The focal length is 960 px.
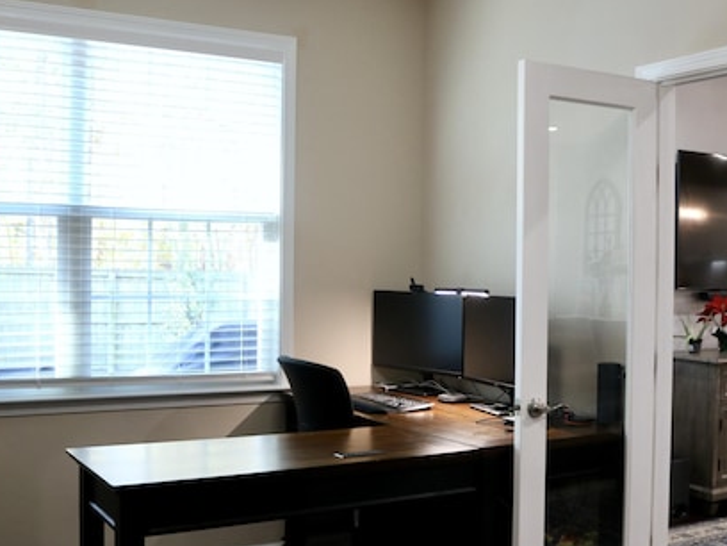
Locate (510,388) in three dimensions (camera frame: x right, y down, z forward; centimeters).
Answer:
(61, 47, 395)

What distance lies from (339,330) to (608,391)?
1655 mm

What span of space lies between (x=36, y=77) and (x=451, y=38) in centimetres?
194

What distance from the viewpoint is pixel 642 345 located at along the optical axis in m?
3.40

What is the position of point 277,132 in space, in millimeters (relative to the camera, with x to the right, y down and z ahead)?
(-407, -662, 4560)

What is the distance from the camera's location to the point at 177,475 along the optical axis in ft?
8.81

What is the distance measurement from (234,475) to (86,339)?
5.59 feet

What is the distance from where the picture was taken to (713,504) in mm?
5091

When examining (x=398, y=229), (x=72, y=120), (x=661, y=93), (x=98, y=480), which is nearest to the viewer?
(x=98, y=480)

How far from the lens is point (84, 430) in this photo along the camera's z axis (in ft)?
13.6

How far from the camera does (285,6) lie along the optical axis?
4.54m

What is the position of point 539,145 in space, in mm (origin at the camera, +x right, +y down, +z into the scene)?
(578, -420, 3143)

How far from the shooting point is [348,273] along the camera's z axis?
4735 millimetres

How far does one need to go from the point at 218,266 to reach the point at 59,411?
36.6 inches

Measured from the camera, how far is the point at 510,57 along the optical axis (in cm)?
427

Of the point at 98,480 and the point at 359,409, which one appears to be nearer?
the point at 98,480

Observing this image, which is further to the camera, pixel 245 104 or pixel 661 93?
pixel 245 104

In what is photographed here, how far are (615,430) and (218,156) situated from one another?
2.17m

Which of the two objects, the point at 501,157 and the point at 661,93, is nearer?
the point at 661,93

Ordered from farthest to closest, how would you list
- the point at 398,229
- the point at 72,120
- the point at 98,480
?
the point at 398,229, the point at 72,120, the point at 98,480

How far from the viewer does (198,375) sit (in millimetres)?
4406

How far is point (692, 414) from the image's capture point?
5.14 m

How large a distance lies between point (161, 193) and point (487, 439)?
6.16 ft
